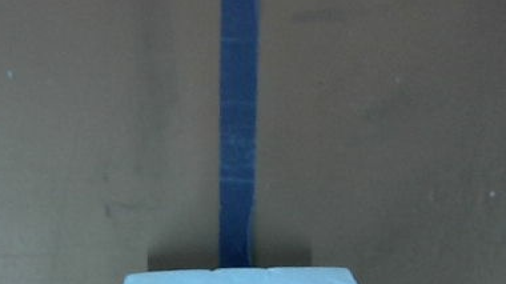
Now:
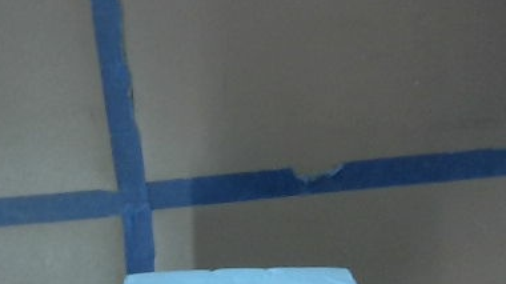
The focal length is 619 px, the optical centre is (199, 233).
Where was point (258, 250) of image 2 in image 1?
out of view
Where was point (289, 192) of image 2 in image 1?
out of view
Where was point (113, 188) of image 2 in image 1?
out of view
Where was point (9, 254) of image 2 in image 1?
out of view
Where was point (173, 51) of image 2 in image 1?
out of view
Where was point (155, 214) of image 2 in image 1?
out of view
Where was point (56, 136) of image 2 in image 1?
out of view
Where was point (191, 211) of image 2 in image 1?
out of view
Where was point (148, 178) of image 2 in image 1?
out of view
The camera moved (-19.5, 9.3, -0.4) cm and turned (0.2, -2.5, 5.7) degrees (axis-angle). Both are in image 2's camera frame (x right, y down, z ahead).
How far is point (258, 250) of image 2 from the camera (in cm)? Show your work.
In image 1: out of view, so can't triangulate
Depth by eye: about 21.3 cm
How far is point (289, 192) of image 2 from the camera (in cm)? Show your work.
In image 1: out of view, so can't triangulate
Depth by eye: about 20.7 cm
